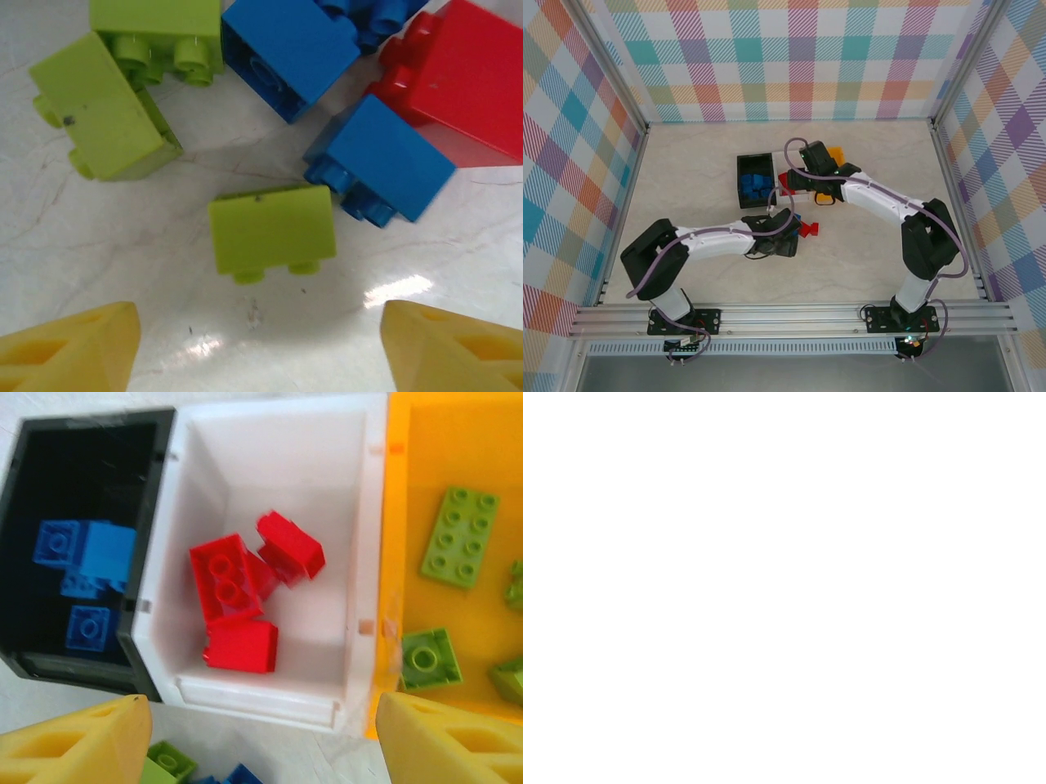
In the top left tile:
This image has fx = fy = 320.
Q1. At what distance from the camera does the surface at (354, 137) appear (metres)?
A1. 0.08 m

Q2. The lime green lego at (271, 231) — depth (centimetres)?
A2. 8 cm

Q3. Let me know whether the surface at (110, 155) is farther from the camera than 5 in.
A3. no

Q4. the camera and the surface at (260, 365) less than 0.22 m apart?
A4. yes

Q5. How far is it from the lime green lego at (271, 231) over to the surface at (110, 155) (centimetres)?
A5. 4 cm

